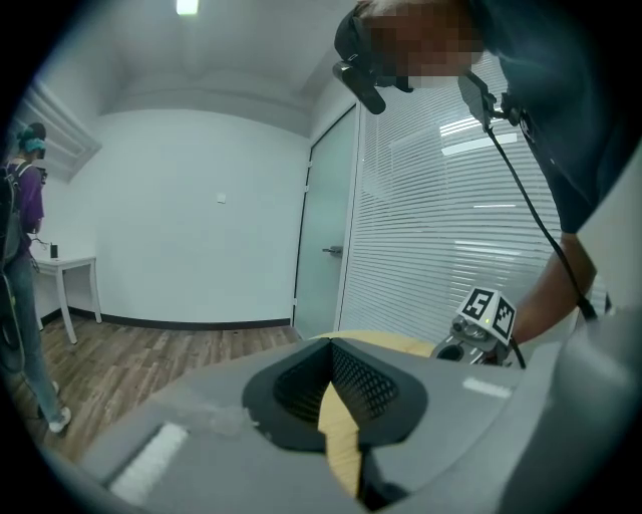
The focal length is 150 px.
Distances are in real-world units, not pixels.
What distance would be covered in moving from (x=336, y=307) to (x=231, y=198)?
148.5 cm

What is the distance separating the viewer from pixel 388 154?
738mm

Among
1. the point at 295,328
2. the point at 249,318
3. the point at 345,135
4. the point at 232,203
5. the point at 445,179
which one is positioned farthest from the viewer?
the point at 295,328

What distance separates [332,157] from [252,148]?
0.96 m

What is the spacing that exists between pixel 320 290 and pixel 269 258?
2.391ft

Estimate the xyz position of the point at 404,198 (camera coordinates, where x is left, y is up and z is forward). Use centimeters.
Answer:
(-39.8, 29.6, 66.9)

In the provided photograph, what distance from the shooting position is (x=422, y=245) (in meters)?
0.59

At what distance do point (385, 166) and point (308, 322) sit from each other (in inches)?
57.79

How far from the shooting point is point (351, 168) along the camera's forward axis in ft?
3.22

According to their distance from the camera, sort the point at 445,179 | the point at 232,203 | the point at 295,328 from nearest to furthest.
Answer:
1. the point at 445,179
2. the point at 232,203
3. the point at 295,328

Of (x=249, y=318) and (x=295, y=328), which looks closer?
(x=249, y=318)

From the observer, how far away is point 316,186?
1.50 m

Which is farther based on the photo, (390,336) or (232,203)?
(232,203)

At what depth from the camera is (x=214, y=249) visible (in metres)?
1.36

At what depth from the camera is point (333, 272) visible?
1148mm

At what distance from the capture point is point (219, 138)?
1216 mm

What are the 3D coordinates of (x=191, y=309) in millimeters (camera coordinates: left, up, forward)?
(1411, -548, 1262)

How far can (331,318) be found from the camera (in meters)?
1.13

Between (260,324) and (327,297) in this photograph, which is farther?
(260,324)

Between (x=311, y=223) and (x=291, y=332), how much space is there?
4.168 ft

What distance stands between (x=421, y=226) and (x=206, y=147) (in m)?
2.09

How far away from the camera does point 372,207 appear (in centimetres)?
83.8

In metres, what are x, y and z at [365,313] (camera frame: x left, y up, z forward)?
(-0.241, -0.323, 0.834)
